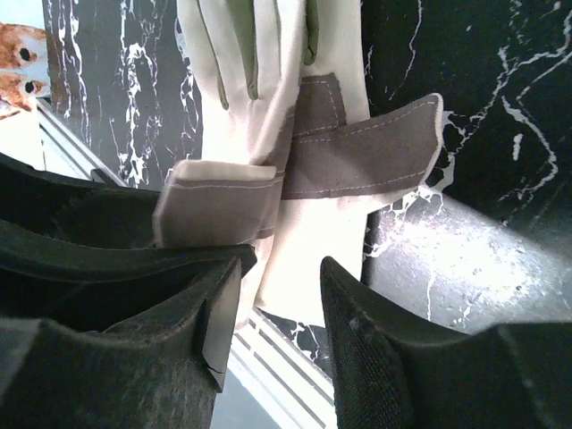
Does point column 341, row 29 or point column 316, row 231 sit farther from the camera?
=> Comparing point column 341, row 29 with point column 316, row 231, the object at greater depth is point column 316, row 231.
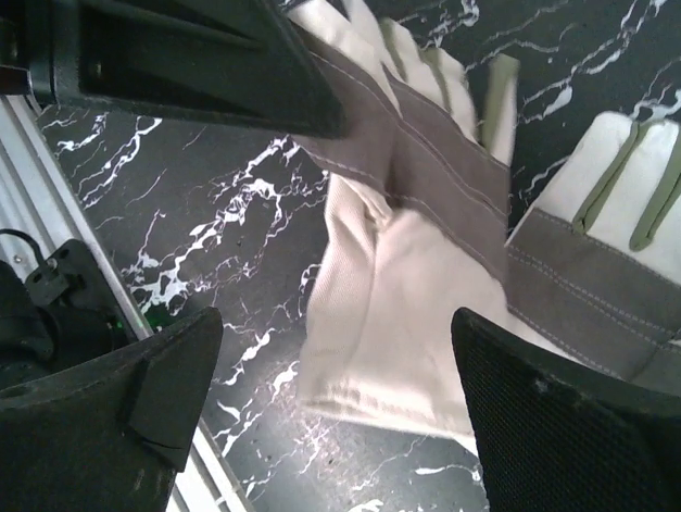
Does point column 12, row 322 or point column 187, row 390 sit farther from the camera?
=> Comparing point column 12, row 322 with point column 187, row 390, the object at greater depth is point column 12, row 322.
